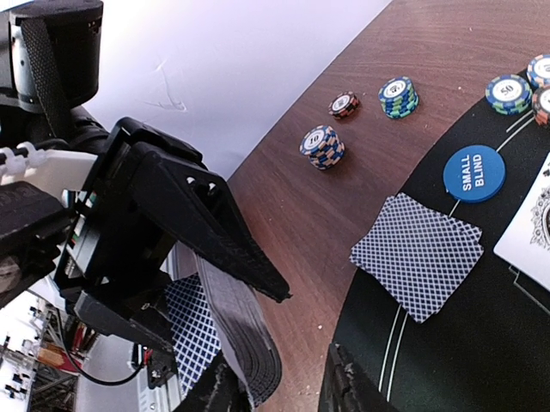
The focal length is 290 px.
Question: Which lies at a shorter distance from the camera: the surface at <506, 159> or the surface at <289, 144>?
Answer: surface at <506, 159>

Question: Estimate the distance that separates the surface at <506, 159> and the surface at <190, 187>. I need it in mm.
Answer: 205

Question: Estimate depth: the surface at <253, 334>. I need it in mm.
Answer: 87

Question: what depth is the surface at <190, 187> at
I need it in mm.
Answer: 118

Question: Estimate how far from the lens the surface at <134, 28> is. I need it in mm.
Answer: 378

